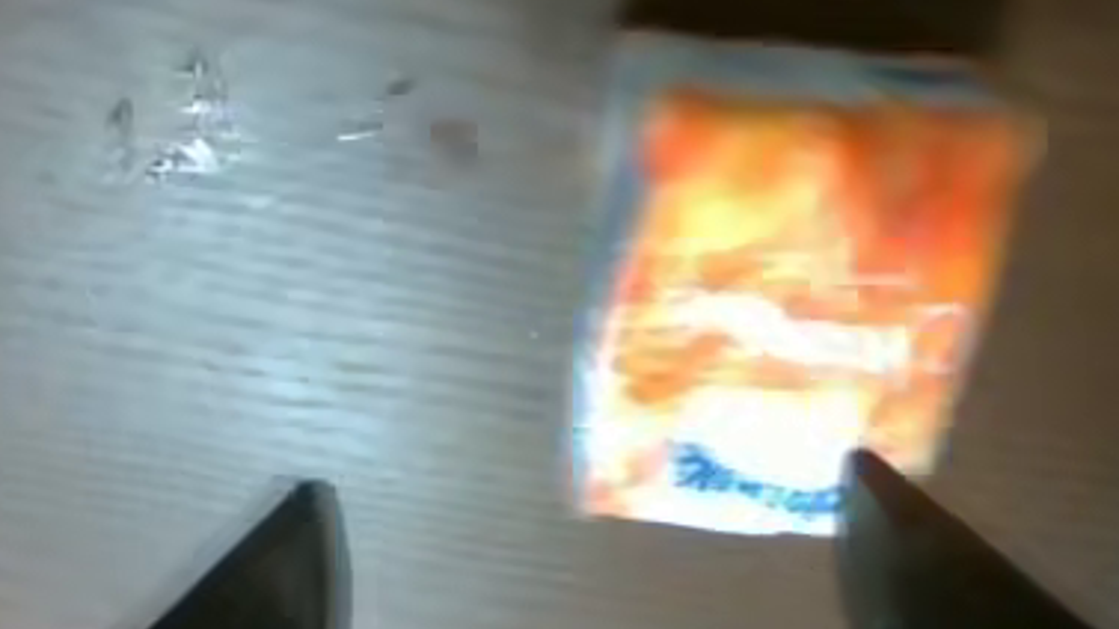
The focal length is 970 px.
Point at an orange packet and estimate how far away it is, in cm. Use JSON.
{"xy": [811, 307], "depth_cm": 12.6}
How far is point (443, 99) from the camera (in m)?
0.14
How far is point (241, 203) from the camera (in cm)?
15.0
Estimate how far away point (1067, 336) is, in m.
0.17
